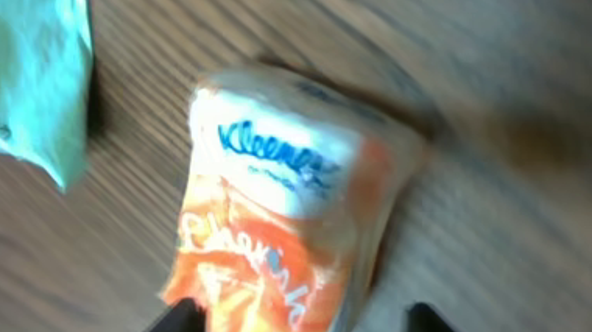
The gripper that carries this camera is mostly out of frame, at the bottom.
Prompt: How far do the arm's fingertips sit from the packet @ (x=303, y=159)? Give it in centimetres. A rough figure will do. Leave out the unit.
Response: 3

